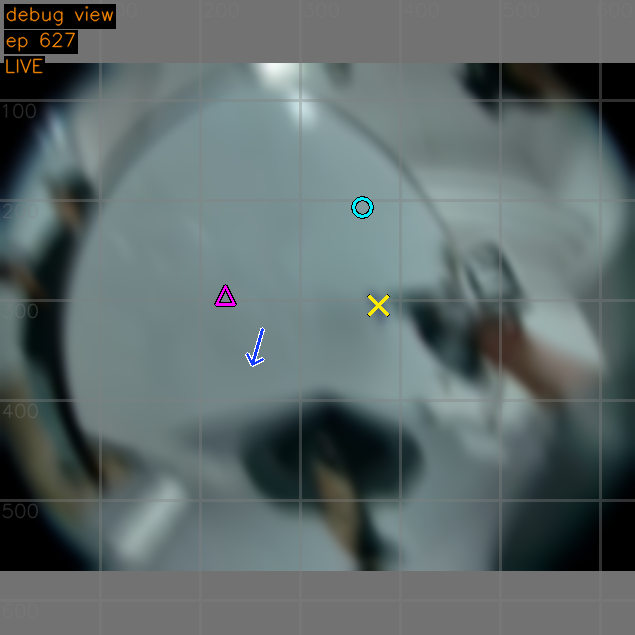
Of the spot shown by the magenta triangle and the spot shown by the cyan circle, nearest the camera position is the spot shown by the magenta triangle.
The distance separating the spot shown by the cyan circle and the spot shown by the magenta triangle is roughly 12.5 in.
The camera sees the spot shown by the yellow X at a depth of 11.9 in.
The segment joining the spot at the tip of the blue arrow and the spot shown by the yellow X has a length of 10.1 in.
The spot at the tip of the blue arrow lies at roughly 7.5 in from the camera.
